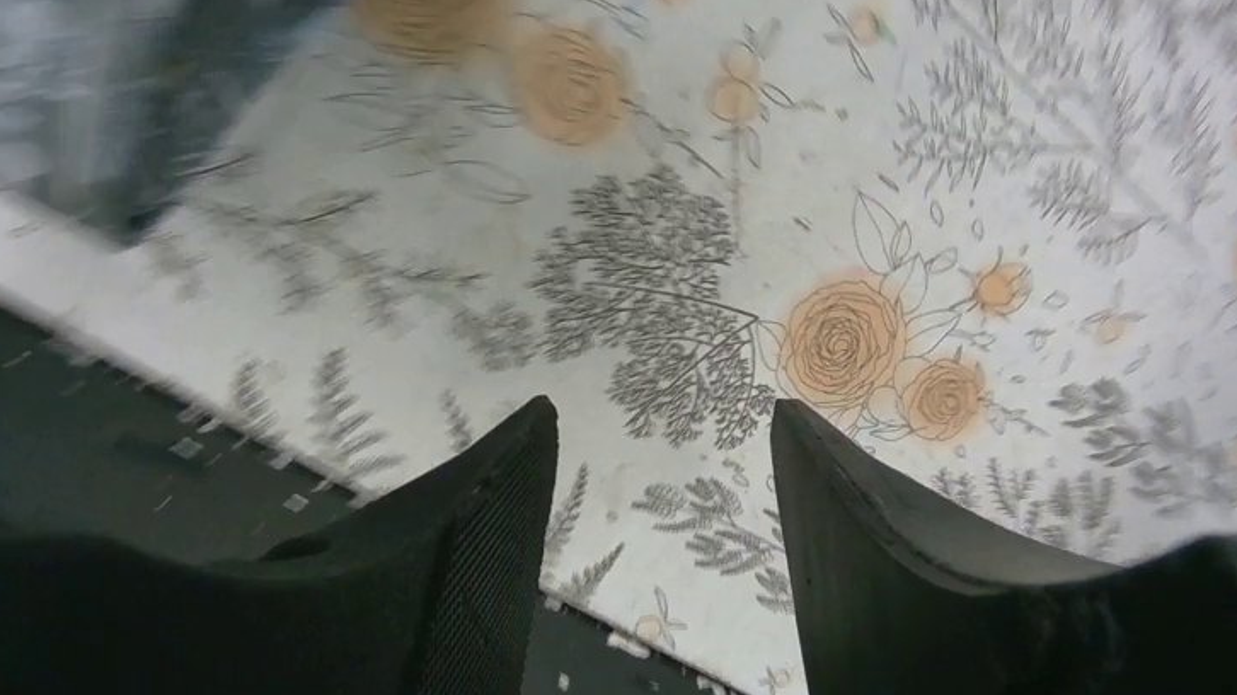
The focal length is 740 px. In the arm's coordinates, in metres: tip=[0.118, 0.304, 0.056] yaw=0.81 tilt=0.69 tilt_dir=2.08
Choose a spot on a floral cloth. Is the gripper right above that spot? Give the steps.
Floral cloth: at (920, 167)
Where the gripper would land: (619, 350)
Offset right in the picture ≈ 0.089 m
Offset up in the picture ≈ 0.049 m
Picture right, in the arm's axes = (cos(yaw), sin(yaw)) = (cos(0.81), sin(0.81)) = (0.689, 0.724)
Picture up, in the arm's axes = (-sin(yaw), cos(yaw)) = (-0.724, 0.689)
Move = offset right × picture right + offset up × picture up = 0.089 × (0.689, 0.724) + 0.049 × (-0.724, 0.689) = (0.026, 0.098) m
New position = tip + move = (0.118, 0.304) + (0.026, 0.098) = (0.144, 0.402) m
Distance to move = √(0.026² + 0.098²) = 0.101 m
Lined up (within 0.02 m)? 0.101 ≥ 0.02, so no
